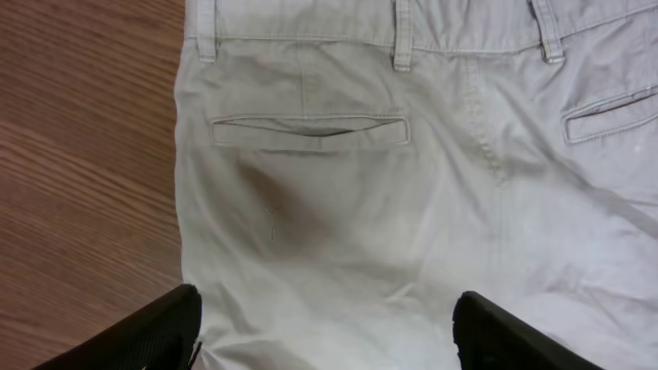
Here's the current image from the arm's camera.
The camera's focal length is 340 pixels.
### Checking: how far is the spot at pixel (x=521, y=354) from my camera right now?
Approx. 0.065 metres

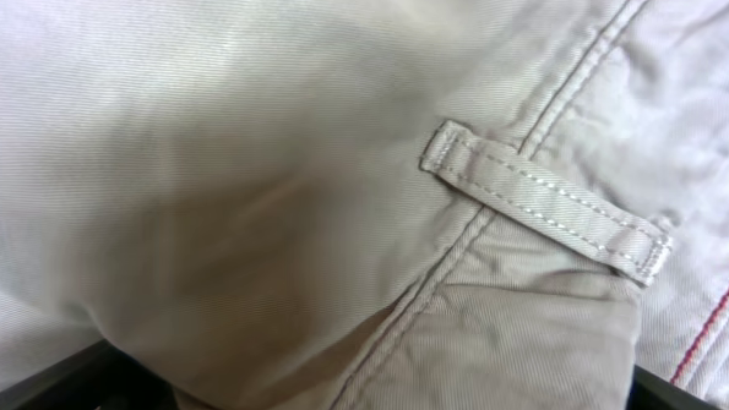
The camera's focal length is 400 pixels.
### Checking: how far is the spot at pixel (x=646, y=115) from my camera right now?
Approx. 0.098 metres

